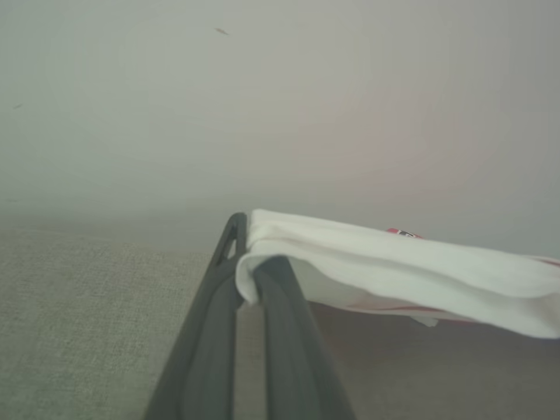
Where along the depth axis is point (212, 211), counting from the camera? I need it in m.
The estimated depth of point (212, 211) from the camera is 0.406m.
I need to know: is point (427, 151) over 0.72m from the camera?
Nope.
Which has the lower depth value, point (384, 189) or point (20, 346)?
Of point (384, 189) and point (20, 346), the lower depth value goes to point (20, 346).
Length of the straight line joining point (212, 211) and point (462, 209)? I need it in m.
The estimated distance from point (462, 209) to point (212, 211) is 0.349m.
